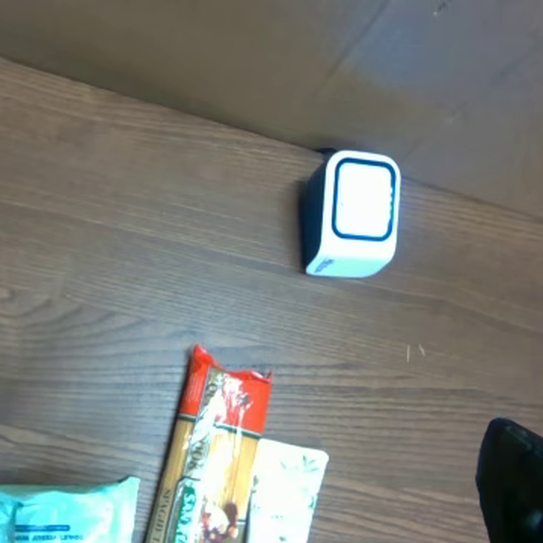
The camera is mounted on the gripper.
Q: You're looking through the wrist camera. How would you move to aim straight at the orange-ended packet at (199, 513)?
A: left by 1.3cm, down by 30.5cm
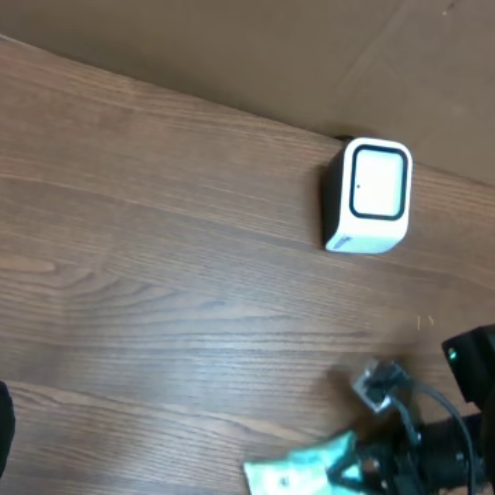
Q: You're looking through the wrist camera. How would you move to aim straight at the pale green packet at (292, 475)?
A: right by 5.3cm, down by 35.1cm
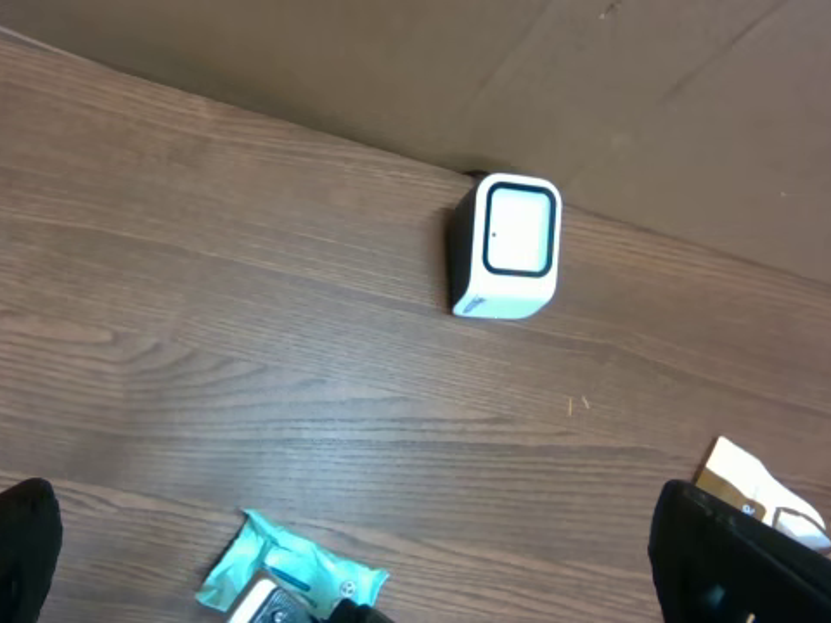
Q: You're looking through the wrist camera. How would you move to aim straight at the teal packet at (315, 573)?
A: left by 2.7cm, down by 31.9cm
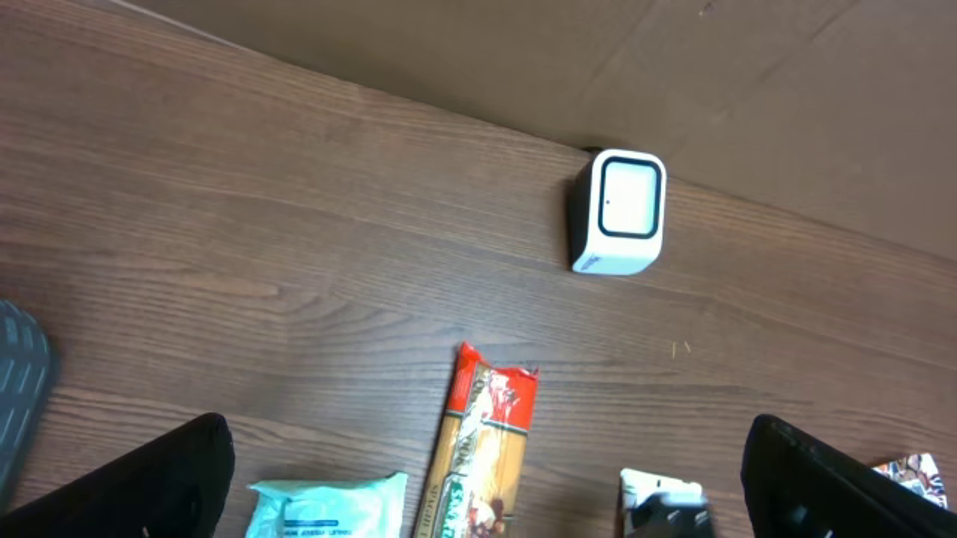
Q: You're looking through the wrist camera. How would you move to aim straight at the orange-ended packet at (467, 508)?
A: left by 1.3cm, down by 30.5cm
